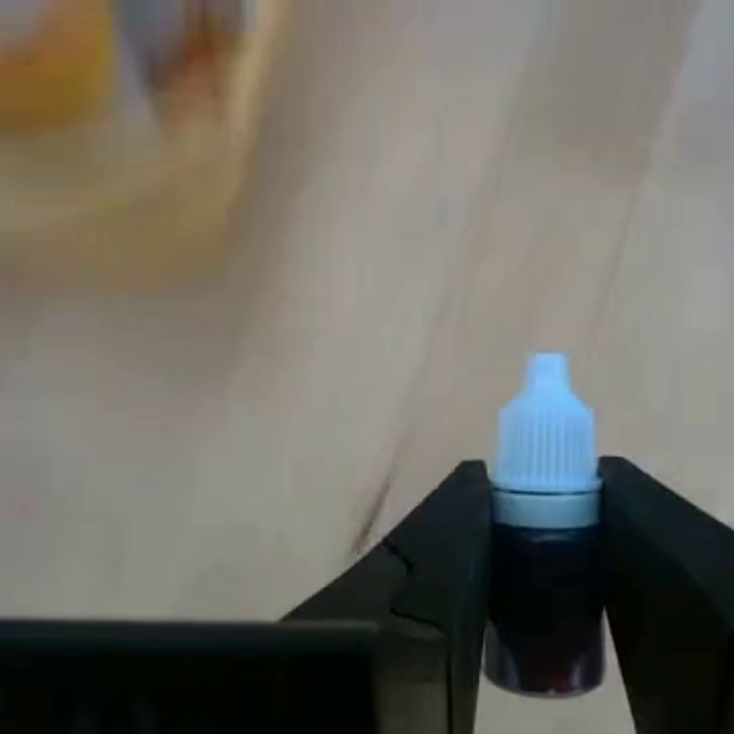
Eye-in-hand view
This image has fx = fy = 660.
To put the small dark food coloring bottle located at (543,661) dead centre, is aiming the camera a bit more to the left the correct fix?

No.

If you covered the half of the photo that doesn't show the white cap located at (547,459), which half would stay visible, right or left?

Right.

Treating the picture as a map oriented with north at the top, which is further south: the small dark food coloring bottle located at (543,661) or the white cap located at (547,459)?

The small dark food coloring bottle.

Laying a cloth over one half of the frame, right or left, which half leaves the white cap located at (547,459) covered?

Right.

